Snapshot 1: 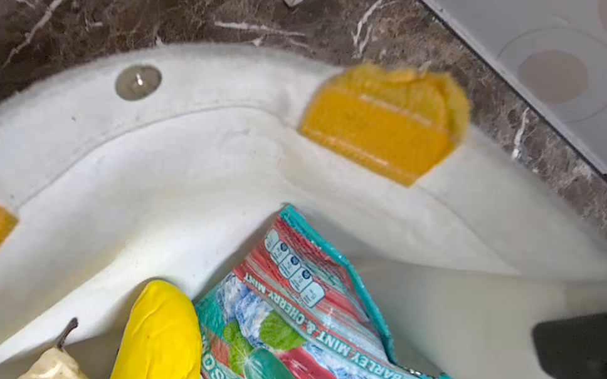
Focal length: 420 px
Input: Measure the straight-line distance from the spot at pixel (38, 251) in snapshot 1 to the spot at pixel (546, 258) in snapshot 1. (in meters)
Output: 0.151 meters
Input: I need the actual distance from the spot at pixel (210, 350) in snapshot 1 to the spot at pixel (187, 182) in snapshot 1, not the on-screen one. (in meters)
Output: 0.118 meters
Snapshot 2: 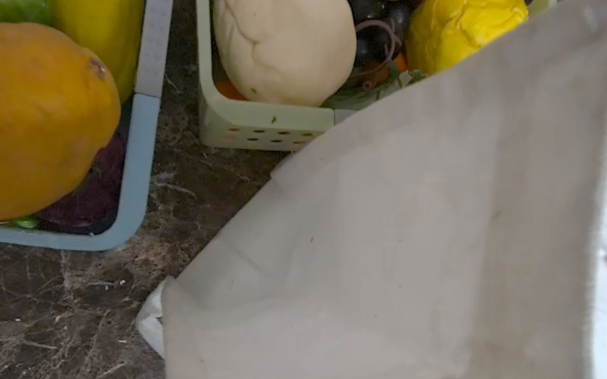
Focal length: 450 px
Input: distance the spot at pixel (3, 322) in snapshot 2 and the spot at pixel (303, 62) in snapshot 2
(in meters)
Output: 0.207 meters
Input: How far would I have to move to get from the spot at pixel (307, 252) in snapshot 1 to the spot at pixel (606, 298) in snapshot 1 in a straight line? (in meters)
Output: 0.113 meters
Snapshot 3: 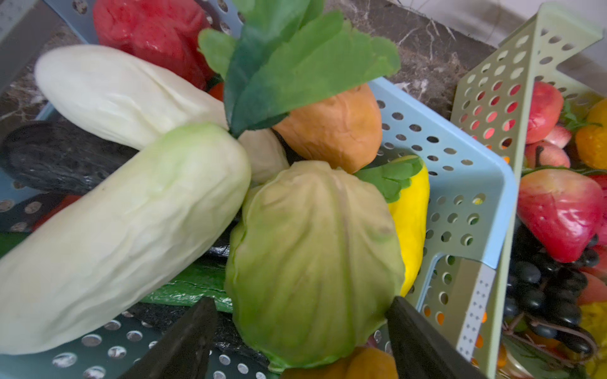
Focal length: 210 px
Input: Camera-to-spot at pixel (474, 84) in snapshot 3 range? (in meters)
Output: 0.216 meters
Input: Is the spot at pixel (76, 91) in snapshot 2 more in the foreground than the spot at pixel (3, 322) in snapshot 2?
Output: yes
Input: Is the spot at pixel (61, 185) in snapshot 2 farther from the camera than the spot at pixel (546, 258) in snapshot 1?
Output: yes
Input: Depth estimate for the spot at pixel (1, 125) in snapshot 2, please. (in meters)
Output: 0.152 meters
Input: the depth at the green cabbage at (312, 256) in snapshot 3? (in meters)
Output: 0.083 meters
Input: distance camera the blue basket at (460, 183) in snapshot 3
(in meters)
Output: 0.163 meters
